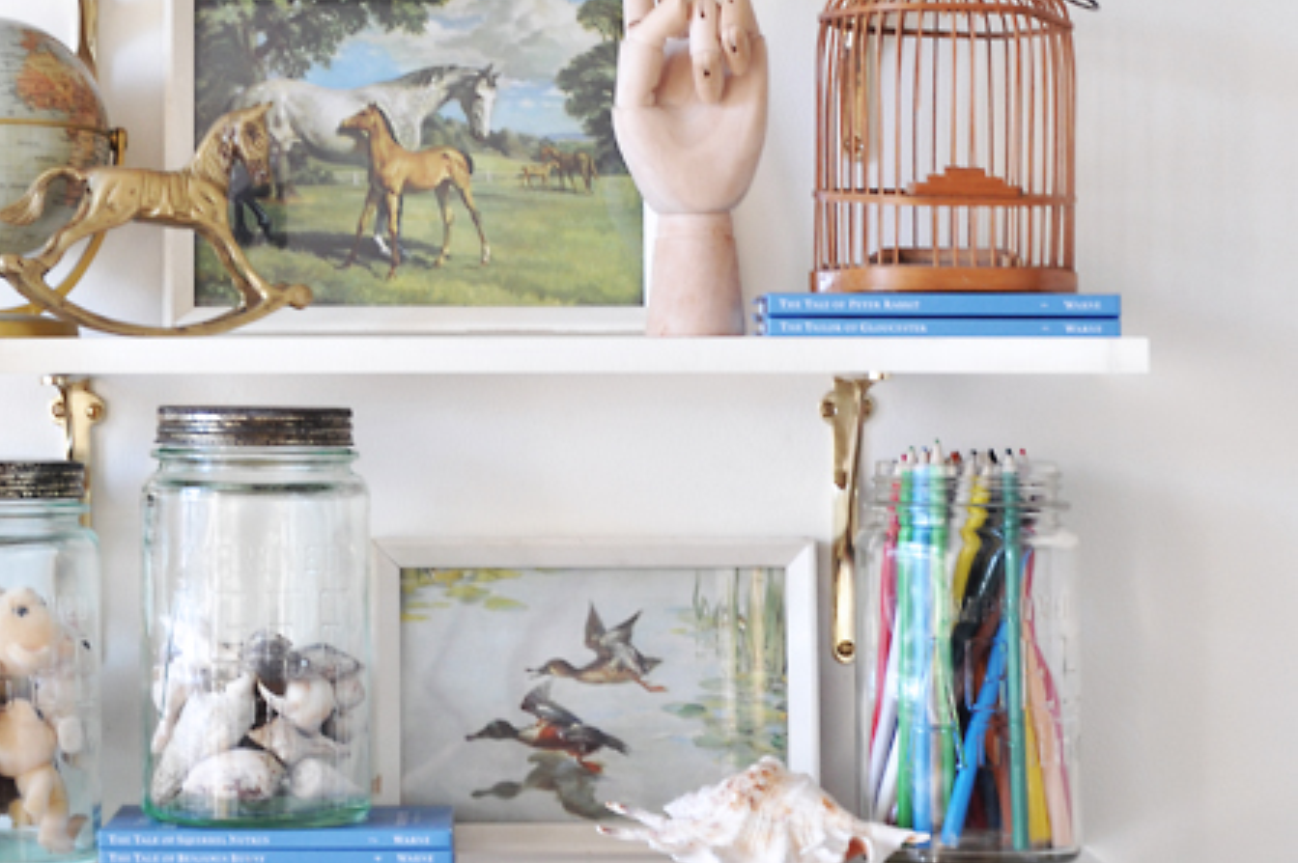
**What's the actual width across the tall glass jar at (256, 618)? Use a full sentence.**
From the image, the width of the tall glass jar at (256, 618) is estimated at 0.1 metres.

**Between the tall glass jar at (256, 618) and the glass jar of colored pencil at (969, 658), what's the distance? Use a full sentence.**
The direct distance between the tall glass jar at (256, 618) and the glass jar of colored pencil at (969, 658) works out to 0.3 metres.

